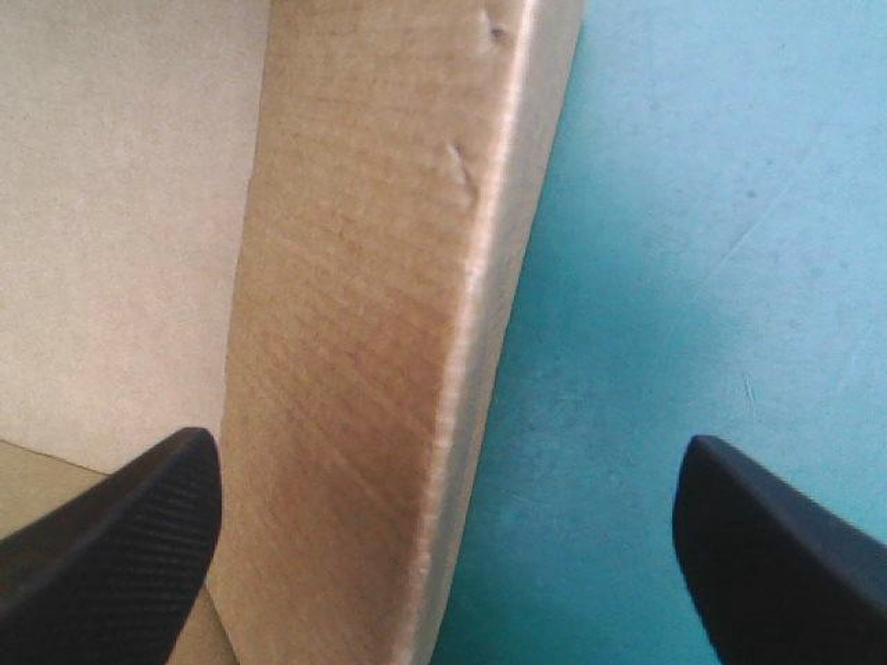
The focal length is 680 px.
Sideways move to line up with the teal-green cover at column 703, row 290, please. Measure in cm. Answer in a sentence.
Measured sideways from the fingers, the position of the teal-green cover at column 703, row 290 is 7.5 cm to the right.
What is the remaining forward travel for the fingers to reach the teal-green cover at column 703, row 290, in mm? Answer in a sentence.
Projected onto the approach axis, the distance from the fingertips to the teal-green cover at column 703, row 290 comes to 86 mm.
